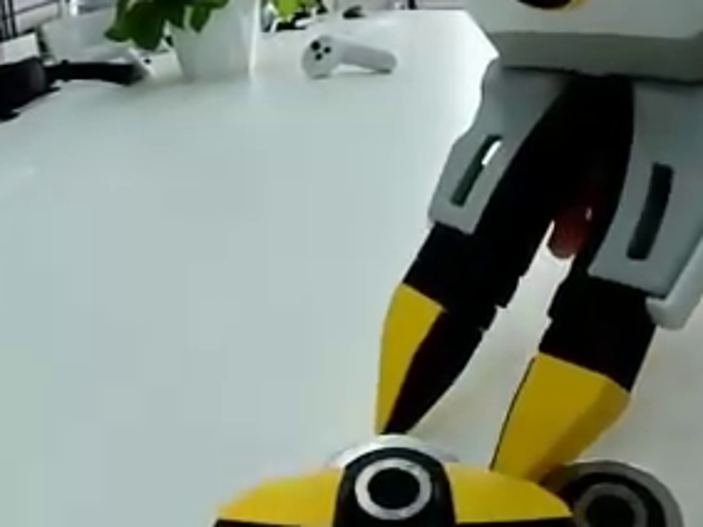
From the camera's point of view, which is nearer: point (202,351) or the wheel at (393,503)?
wheel at (393,503)
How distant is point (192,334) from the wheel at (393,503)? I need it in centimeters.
12.4
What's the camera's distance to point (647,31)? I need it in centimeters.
10.3
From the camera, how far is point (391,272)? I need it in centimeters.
24.9
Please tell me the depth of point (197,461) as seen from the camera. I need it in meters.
0.159
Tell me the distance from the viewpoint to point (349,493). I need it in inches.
4.8
